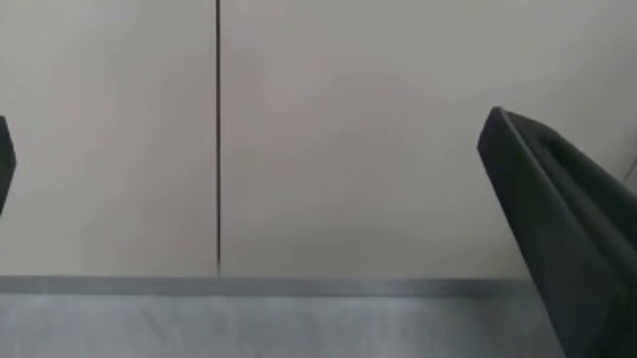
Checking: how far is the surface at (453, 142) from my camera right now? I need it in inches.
22.7in
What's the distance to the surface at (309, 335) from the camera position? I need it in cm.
75.7cm
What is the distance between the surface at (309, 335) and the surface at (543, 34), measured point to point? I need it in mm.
420mm
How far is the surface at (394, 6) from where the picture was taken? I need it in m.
0.470m
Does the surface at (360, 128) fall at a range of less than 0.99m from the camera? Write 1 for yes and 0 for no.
1
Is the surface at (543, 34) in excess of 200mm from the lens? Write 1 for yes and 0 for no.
1
